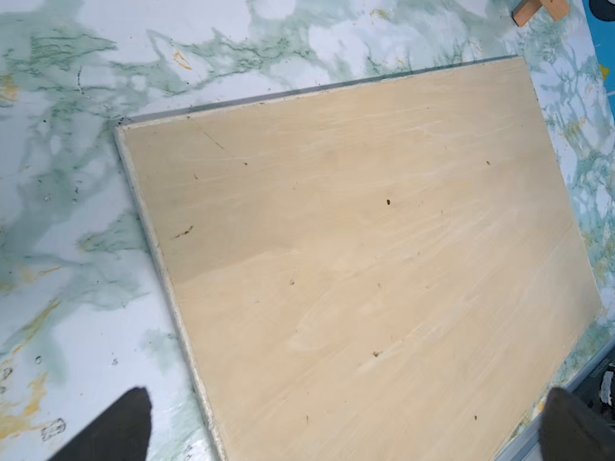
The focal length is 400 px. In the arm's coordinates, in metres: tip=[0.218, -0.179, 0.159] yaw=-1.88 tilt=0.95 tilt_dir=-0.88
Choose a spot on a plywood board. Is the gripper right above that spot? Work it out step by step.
Plywood board: at (360, 225)
Spot straight below the gripper: (165, 356)
Gap right in the image ≈ 0.124 m
Gap up in the image ≈ 0.075 m
Image right, in the arm's axes = (cos(yaw), sin(yaw)) = (cos(-1.88), sin(-1.88)) = (-0.304, -0.953)
Image up, in the arm's axes = (-sin(yaw), cos(yaw)) = (0.953, -0.304)
Move = gap right · image right + gap up · image up = 0.124 · (-0.304, -0.953) + 0.075 · (0.953, -0.304) = (0.034, -0.141) m
New position = tip + move = (0.218, -0.179) + (0.034, -0.141) = (0.252, -0.320) m
Length of the move = √(0.034² + (-0.141)²) = 0.145 m
Lined up (within 0.02 m)? 0.145 ≥ 0.02, so no
